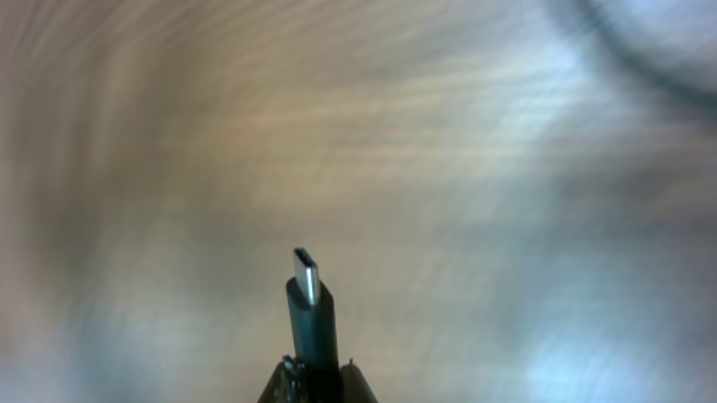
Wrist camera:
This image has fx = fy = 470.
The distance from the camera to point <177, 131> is 333mm.
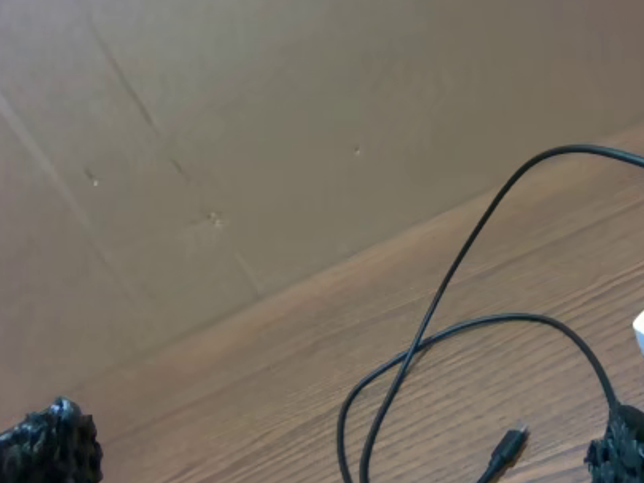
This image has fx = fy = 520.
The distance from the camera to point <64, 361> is 714mm.
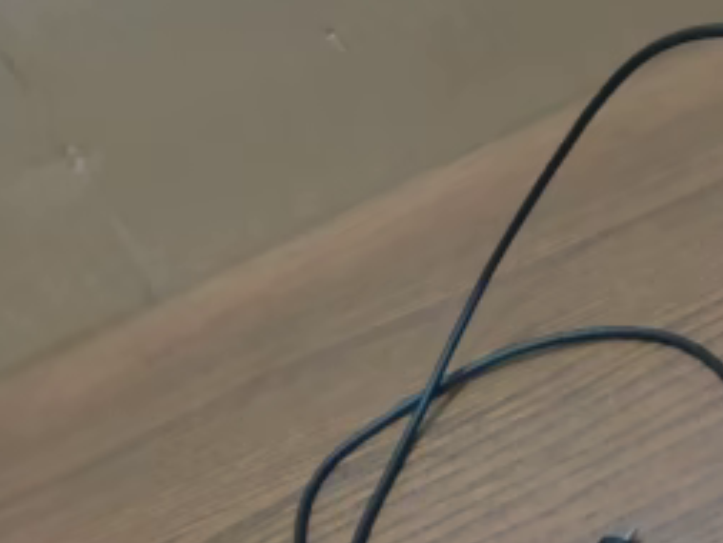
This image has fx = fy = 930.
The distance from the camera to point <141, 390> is 569mm.
